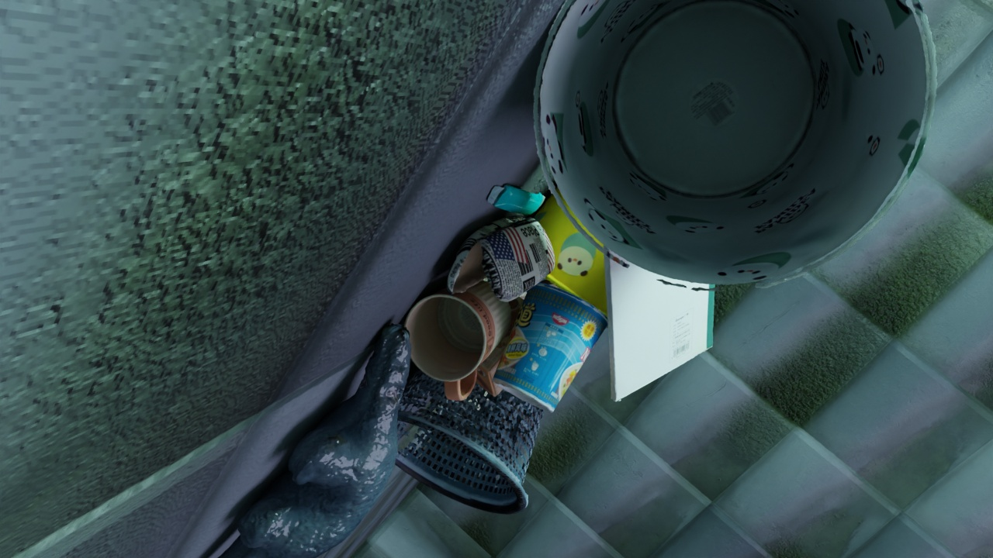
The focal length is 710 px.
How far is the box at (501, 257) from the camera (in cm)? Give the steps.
Opposite edges: (451, 266), (555, 266)
Actual size across the view ≈ 10.0 cm
Size in the image = 555 − 451 = 104 px
Distance = focal length × actual size / size in the image = 710 × 10.0 / 104 = 68.3 cm
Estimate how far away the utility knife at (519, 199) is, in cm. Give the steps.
Opposite edges: (489, 192), (540, 206)
Actual size across the view ≈ 5.2 cm
Size in the image = √((540 − 489)² + (206 − 192)²) = 53 px
Distance = focal length × actual size / size in the image = 710 × 5.2 / 53 = 69.7 cm
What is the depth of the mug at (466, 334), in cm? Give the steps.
Opposite edges: (461, 292), (461, 400)
Actual size across the view ≈ 10.9 cm
Size in the image = 400 − 292 = 108 px
Distance = focal length × actual size / size in the image = 710 × 10.9 / 108 = 71.7 cm
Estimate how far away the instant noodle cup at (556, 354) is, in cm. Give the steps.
Opposite edges: (573, 294), (522, 399)
Actual size across the view ≈ 12.0 cm
Size in the image = √((573 − 522)² + (399 − 294)²) = 117 px
Distance = focal length × actual size / size in the image = 710 × 12.0 / 117 = 72.8 cm
